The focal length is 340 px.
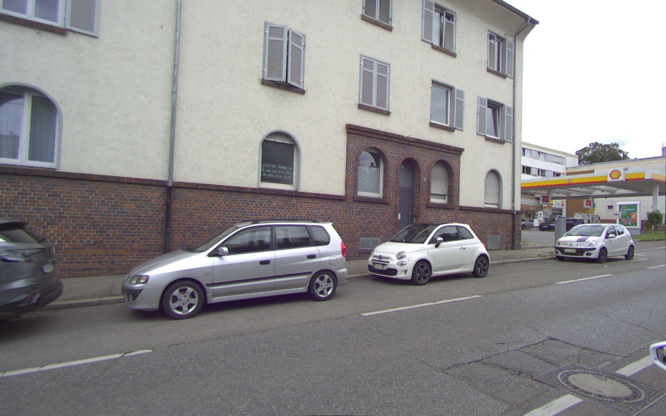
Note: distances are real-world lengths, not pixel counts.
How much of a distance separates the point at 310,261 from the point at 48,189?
6300mm

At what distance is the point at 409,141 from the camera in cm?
1323

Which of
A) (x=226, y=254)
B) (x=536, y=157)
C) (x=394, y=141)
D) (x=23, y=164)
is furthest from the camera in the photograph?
(x=536, y=157)

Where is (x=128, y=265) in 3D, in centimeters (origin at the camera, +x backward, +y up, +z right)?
(-850, -131, -516)

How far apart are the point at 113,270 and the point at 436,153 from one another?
11.7 m

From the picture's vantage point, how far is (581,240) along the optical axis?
12.9 m

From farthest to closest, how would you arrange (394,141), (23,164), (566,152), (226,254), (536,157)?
(566,152)
(536,157)
(394,141)
(23,164)
(226,254)

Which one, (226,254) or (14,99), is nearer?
(226,254)

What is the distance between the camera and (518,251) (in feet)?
48.2

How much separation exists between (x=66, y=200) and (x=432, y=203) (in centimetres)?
1172

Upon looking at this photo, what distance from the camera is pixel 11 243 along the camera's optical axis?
4.37m

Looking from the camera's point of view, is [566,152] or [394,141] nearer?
[394,141]

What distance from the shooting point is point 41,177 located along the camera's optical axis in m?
7.65

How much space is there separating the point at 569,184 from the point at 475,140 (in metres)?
30.3

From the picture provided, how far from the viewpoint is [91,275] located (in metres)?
8.05

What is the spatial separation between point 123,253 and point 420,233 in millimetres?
8010

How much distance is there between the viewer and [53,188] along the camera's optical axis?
7.76m

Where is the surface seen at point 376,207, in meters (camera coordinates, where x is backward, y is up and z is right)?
(-12.48, 0.11, 1.51)

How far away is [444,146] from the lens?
14165mm

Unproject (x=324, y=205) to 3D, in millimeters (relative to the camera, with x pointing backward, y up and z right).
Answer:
(-11356, 180, -358)

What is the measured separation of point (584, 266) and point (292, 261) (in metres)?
10.1

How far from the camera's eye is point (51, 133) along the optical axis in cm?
820
